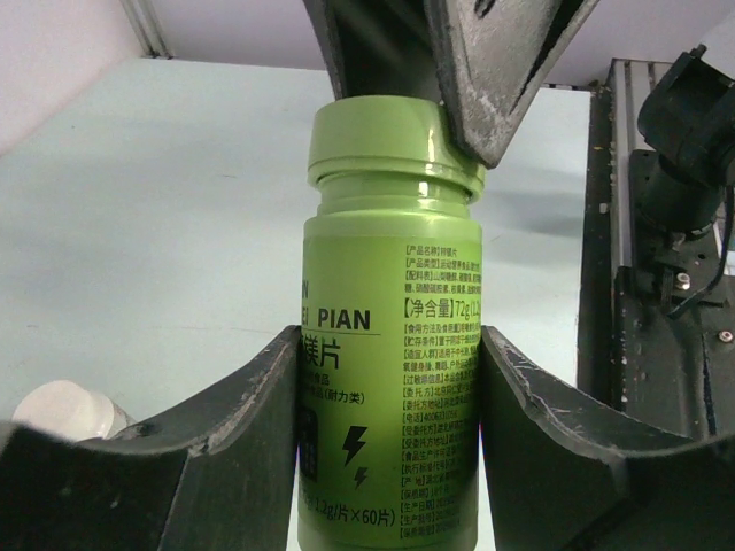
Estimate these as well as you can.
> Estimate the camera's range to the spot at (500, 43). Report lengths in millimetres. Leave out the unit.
120
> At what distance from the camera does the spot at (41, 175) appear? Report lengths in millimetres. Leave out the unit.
615
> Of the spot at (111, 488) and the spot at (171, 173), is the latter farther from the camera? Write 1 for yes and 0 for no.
1
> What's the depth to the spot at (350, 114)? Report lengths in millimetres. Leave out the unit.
121
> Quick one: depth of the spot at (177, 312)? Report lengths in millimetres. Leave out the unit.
452
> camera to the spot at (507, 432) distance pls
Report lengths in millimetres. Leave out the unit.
95
